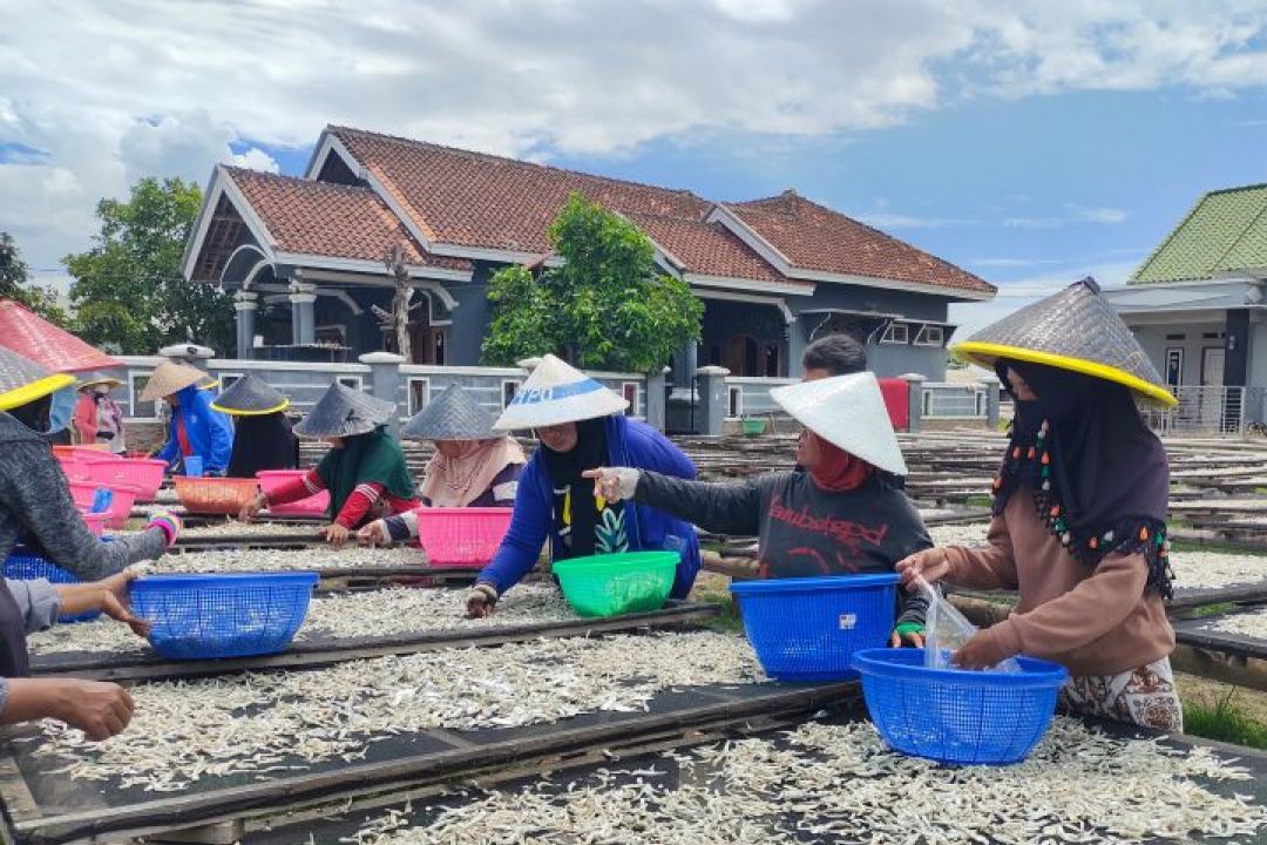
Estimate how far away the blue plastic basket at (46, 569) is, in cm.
371.5
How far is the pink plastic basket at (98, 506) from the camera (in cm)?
535.2
